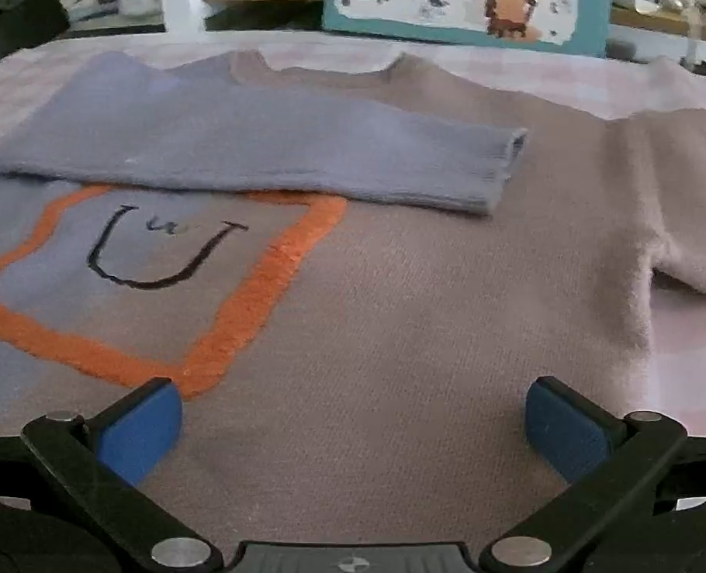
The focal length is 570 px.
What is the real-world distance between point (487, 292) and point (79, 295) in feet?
0.495

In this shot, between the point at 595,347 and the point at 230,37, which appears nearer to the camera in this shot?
the point at 595,347

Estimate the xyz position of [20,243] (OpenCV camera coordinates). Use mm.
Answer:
(-153, -18, 235)

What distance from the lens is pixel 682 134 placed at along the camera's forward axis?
0.872ft

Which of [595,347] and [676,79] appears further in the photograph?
[676,79]

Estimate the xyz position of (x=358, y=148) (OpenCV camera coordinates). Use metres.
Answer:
(0.002, -0.066, 0.274)

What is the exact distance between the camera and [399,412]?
0.159 m

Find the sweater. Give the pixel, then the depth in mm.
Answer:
[385, 319], 188 mm

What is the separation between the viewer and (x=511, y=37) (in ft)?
1.395

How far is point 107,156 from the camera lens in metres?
0.294

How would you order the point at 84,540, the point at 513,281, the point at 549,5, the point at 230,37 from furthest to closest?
the point at 230,37 > the point at 549,5 > the point at 513,281 > the point at 84,540

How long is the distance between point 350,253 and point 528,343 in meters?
0.075

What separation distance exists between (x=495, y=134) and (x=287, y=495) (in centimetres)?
21.0

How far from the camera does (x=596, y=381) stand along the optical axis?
158 mm

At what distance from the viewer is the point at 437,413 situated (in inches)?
6.23

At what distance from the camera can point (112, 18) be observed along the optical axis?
0.646 meters

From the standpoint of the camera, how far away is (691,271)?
0.625ft

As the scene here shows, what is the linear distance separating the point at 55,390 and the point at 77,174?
151 mm
